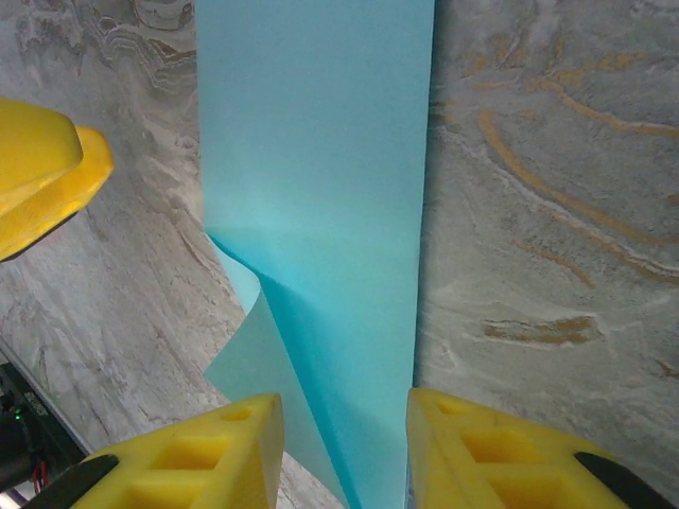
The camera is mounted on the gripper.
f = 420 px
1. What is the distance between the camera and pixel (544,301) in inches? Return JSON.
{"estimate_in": 3.6}
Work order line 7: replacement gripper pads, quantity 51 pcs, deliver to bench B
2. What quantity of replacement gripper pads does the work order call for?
The work order calls for 51 pcs.
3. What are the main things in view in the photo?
Folded paper, gripper fingers, a yellow object, a marbled surface
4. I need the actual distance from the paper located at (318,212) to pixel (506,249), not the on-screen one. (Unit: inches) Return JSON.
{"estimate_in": 2.2}
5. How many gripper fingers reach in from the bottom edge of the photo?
Two gripper fingers reach in from the bottom edge.
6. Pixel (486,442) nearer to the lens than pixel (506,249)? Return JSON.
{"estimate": true}
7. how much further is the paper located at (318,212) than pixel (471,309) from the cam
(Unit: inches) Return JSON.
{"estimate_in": 1.0}
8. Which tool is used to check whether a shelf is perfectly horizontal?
A spirit level
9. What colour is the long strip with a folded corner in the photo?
The strip is light blue.
